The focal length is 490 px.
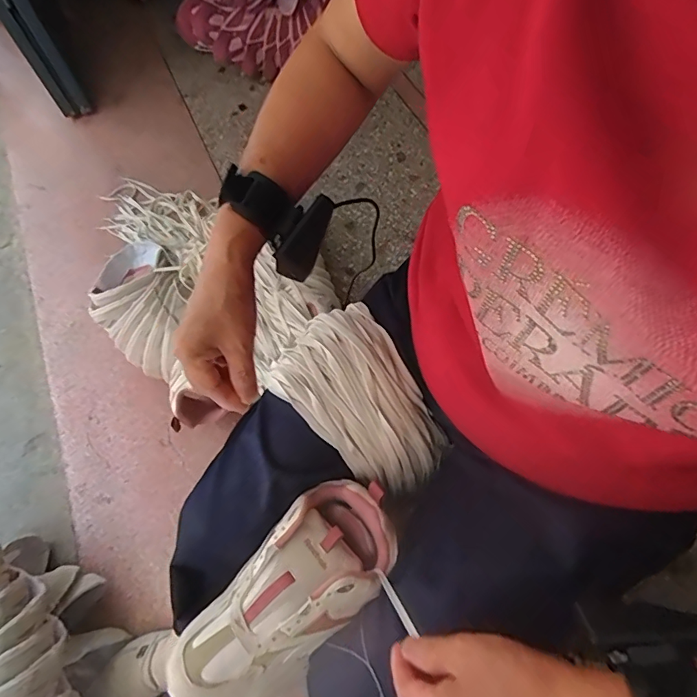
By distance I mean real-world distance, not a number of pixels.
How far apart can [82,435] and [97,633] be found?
0.365 meters

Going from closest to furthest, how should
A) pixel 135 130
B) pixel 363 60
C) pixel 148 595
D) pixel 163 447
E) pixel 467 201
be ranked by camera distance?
1. pixel 467 201
2. pixel 363 60
3. pixel 148 595
4. pixel 163 447
5. pixel 135 130

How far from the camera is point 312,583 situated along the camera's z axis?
0.432m

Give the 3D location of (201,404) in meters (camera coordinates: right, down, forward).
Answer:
(-0.263, 0.098, 0.859)

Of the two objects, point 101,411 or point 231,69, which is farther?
point 231,69

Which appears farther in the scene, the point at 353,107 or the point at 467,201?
the point at 353,107

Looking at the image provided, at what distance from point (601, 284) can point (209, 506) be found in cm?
41.2

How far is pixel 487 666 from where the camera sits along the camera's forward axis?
0.994 feet

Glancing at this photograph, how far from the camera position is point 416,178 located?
3.966ft

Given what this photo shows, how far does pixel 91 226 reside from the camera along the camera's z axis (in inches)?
48.88

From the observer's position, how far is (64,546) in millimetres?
909

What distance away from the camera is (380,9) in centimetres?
28.3

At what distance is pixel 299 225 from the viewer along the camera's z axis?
1.255 ft

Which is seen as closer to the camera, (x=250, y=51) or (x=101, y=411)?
(x=101, y=411)

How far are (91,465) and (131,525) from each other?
0.538 ft

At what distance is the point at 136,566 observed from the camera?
2.780ft

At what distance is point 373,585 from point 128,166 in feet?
3.999

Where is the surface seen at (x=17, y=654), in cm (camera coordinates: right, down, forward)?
(-43.4, 40.0, 63.9)

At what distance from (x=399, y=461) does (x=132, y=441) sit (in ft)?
2.236

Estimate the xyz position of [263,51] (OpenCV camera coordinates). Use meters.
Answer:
(-0.248, -0.864, 1.359)

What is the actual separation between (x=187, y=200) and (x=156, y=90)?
51.7 cm

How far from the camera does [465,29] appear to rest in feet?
0.686

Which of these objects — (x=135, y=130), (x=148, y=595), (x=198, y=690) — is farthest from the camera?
(x=135, y=130)
